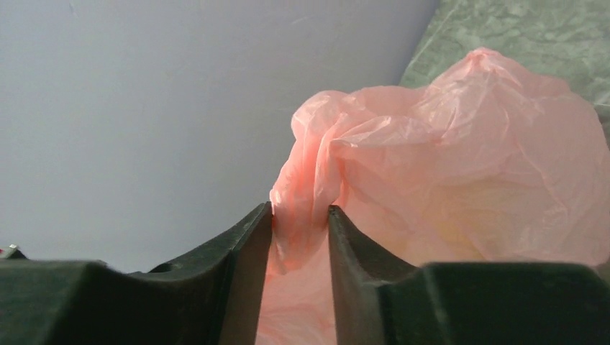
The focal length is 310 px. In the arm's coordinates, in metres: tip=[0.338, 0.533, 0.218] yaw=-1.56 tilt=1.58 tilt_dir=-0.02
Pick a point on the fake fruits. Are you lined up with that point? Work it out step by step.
Fake fruits: at (454, 216)
Spot straight below the gripper: (473, 250)
Error right in the picture ≈ 0.008 m (as if seen from straight overhead; perspective puts the point's pixel left of the landing spot)
Error up in the picture ≈ 0.014 m
Picture right, in the arm's axes = (cos(yaw), sin(yaw)) = (cos(-1.56), sin(-1.56)) = (0.011, -1.000)
Picture up, in the arm's axes = (-sin(yaw), cos(yaw)) = (1.000, 0.011)
Move = error right × picture right + error up × picture up = 0.008 × (0.011, -1.000) + 0.014 × (1.000, 0.011) = (0.014, -0.008) m
Target = tip + move = (0.338, 0.533) + (0.014, -0.008) = (0.352, 0.525) m
Length of the move = √(0.014² + (-0.008)²) = 0.016 m
Lined up (within 0.02 m)? 0.016 < 0.02, so yes
